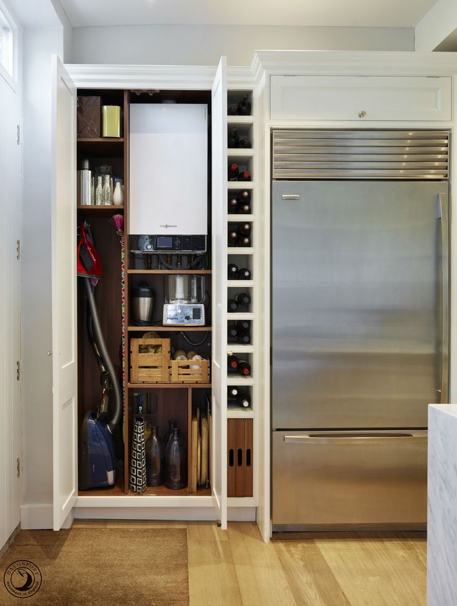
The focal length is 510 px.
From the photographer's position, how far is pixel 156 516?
2896 mm

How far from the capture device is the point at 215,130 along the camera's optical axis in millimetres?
2549

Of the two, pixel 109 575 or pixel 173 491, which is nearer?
pixel 109 575

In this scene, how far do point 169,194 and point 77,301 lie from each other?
0.84 m

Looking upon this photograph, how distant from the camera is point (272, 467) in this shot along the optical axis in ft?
8.69

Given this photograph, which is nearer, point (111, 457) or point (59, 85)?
point (59, 85)

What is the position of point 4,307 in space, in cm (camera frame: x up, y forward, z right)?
(-2, 252, -110)

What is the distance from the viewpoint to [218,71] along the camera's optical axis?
246 cm

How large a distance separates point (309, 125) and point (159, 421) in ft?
6.30

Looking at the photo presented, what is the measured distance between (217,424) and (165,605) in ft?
2.79

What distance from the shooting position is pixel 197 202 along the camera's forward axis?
2.87m

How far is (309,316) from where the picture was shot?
263 centimetres

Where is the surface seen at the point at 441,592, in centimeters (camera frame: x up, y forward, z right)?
(-82, 145, 60)

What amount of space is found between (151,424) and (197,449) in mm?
372

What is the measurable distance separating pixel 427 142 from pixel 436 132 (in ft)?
0.23

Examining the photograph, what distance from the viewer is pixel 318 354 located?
104 inches

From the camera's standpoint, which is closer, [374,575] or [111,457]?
[374,575]

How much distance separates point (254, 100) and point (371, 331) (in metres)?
1.38

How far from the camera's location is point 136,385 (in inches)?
112

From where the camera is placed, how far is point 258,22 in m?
3.01

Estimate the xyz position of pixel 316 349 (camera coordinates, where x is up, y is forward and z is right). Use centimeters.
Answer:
(-24, 264, 45)
